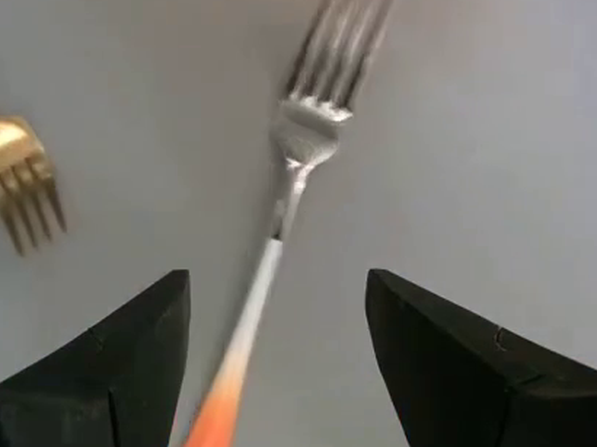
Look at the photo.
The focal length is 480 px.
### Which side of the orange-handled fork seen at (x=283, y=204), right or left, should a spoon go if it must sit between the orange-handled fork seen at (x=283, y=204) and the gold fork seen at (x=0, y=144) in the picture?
Left.

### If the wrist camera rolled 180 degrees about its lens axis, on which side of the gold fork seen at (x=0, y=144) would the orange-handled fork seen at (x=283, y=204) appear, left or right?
Left.

